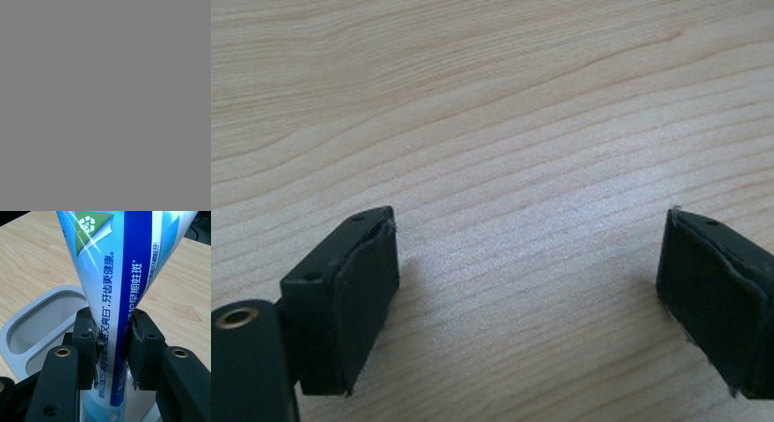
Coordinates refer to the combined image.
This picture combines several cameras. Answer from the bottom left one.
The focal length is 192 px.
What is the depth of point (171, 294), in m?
0.290
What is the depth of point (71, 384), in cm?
5.6
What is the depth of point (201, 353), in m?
0.229
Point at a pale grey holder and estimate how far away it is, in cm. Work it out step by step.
Location: (41, 320)
Edges: (8, 364), (73, 285)
Span in pixels = sqrt((73 - 8)**2 + (364 - 285)**2) = 102 px
Physical span ~ 7.5 cm
Distance from the camera = focal length * physical span / span in pixels = 192 * 7.5 / 102 = 14.1 cm
